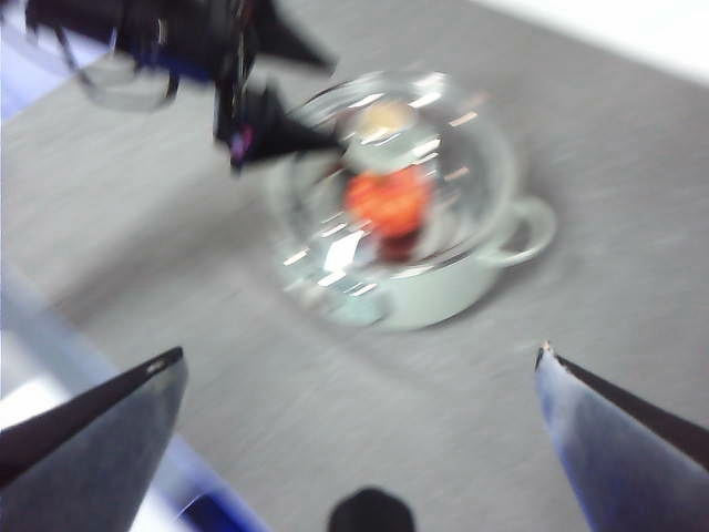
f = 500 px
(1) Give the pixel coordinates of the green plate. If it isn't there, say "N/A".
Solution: N/A
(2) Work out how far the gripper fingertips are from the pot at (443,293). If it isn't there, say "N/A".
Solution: 12.9 in.
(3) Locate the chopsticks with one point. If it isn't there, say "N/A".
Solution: N/A
